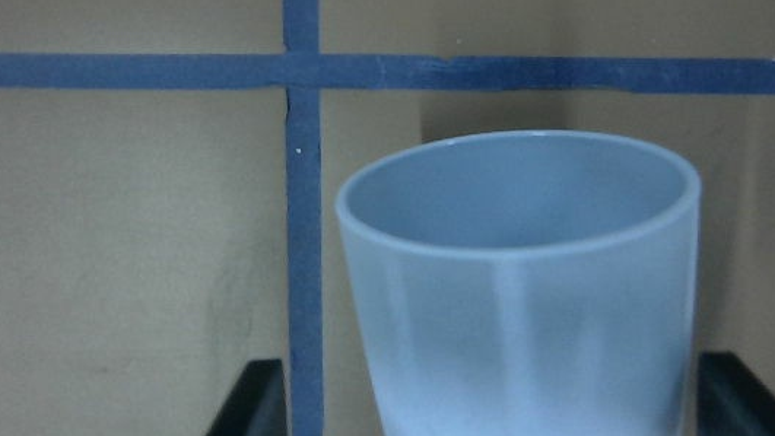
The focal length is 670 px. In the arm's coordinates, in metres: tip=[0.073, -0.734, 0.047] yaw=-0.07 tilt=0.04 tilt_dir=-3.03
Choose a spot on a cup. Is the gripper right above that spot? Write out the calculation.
Cup: pixel (523, 260)
Going straight down, the gripper lands at: (487, 374)
Error right in the image ≈ 0.005 m
Error up in the image ≈ 0.037 m
Image right, in the arm's axes = (cos(yaw), sin(yaw)) = (cos(-0.07), sin(-0.07)) = (0.998, -0.070)
Image up, in the arm's axes = (-sin(yaw), cos(yaw)) = (0.070, 0.998)
Move = error right · image right + error up · image up = 0.005 · (0.998, -0.070) + 0.037 · (0.070, 0.998) = (0.008, 0.037) m
New position = tip + move = (0.073, -0.734) + (0.008, 0.037) = (0.081, -0.697) m
Length of the move = √(0.008² + 0.037²) = 0.038 m
Lined up (within 0.02 m)? 0.038 ≥ 0.02, so no
